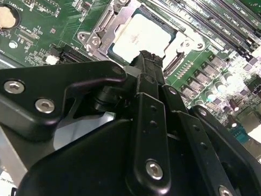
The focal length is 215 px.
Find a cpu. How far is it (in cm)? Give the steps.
Location: (136, 34)
Edges: (122, 31), (162, 56)
Apparent size = sqrt((162 - 122)^2 + (56 - 31)^2) = 47 px
Real size ≈ 4.3 cm
Distance from the camera = focal length * real size / apparent size = 215 * 4.3 / 47 = 19.7 cm
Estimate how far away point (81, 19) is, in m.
0.19
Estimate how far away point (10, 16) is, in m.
0.19
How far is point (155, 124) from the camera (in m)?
0.08
